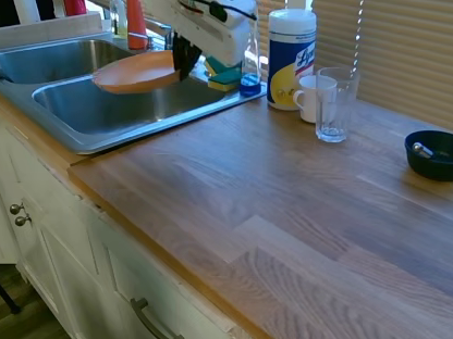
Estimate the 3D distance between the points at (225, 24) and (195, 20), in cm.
7.4
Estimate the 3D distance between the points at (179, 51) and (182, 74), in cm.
4.3
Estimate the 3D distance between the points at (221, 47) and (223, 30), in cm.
2.8
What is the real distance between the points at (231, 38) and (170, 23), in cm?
12.6
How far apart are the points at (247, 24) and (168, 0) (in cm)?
13.5
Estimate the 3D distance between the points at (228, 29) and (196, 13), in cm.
6.8
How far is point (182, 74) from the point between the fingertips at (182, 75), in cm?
2.0
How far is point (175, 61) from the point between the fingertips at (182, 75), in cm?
3.5
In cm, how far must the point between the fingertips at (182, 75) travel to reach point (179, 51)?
5.7
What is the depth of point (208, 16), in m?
0.63
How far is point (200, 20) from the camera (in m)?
0.66
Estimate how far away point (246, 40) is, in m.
0.66
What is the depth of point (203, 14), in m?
0.65
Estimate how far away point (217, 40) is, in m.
0.66
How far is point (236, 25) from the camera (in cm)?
63.1
